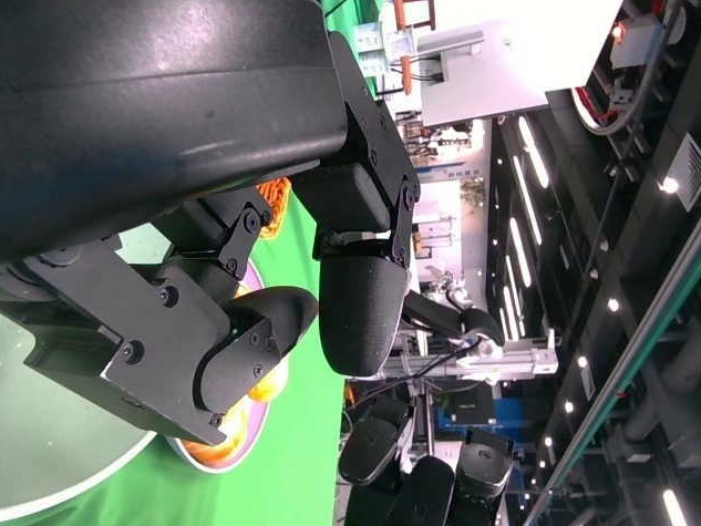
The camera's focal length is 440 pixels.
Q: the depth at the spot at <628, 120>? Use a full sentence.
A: From where the picture was taken, the spot at <628, 120> is about 4.22 m away.
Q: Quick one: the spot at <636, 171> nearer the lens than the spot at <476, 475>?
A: No.
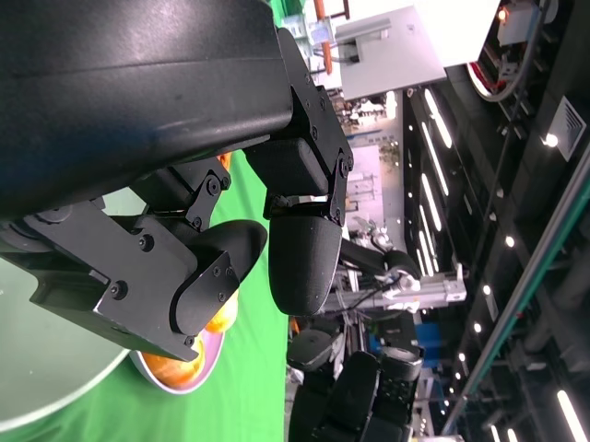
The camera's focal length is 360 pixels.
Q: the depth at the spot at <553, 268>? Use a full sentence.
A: From where the picture was taken, the spot at <553, 268> is about 4.32 m away.
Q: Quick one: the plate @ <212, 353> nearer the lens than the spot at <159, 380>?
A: No.
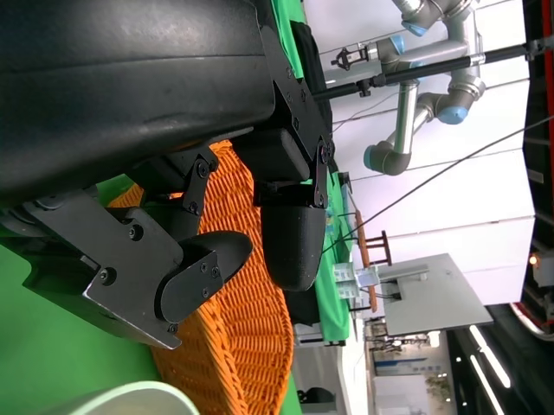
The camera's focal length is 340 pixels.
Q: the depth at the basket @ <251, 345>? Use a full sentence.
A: From where the picture was taken, the basket @ <251, 345> is about 0.44 m away.
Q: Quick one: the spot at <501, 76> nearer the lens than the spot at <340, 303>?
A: No.
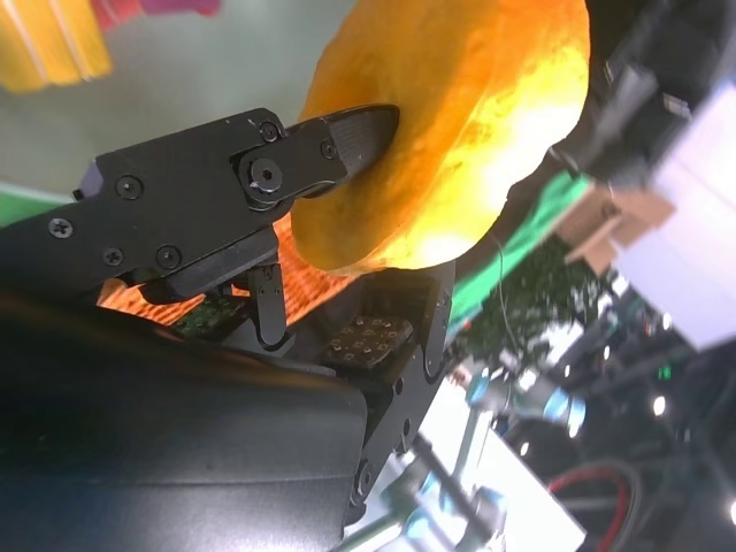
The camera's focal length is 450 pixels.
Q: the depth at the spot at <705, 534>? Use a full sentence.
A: From where the picture was taken, the spot at <705, 534> is about 3.29 m away.
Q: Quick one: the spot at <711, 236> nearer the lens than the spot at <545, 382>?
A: No.
